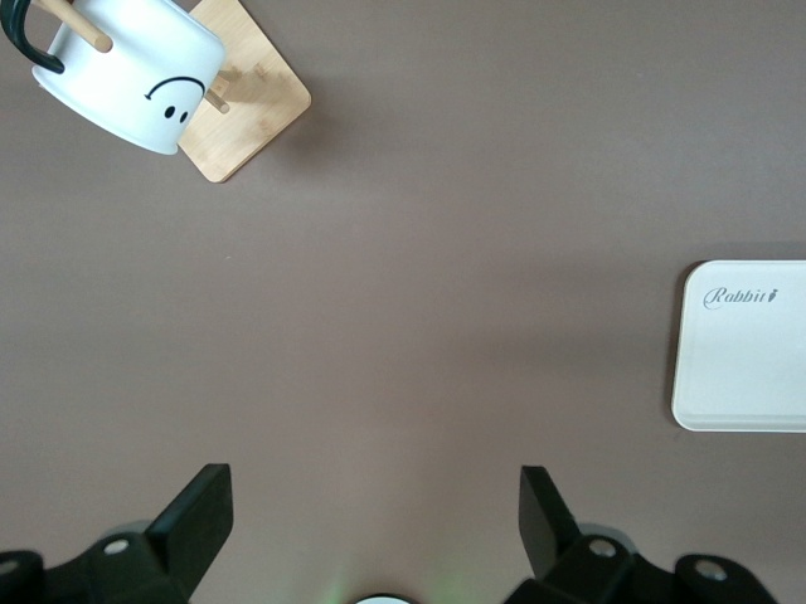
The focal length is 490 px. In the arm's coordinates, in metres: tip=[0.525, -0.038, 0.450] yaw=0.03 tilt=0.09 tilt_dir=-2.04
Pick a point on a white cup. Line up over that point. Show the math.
White cup: pixel (141, 88)
Going straight down, the gripper lands at: (414, 297)
Offset right in the picture ~ -0.162 m
Offset up in the picture ~ 0.179 m
Picture right, in the arm's axes = (cos(yaw), sin(yaw)) = (cos(0.03), sin(0.03)) = (1.000, 0.030)
Picture up, in the arm's axes = (-sin(yaw), cos(yaw)) = (-0.030, 1.000)
Move = offset right * picture right + offset up * picture up = -0.162 * (1.000, 0.030) + 0.179 * (-0.030, 1.000) = (-0.167, 0.174) m
Goal = tip + move = (0.525, -0.038) + (-0.167, 0.174) = (0.358, 0.136) m
Length of the move = sqrt((-0.167)**2 + 0.174**2) = 0.241 m
Lined up before moving (within 0.02 m)? 0.241 >= 0.02, so no
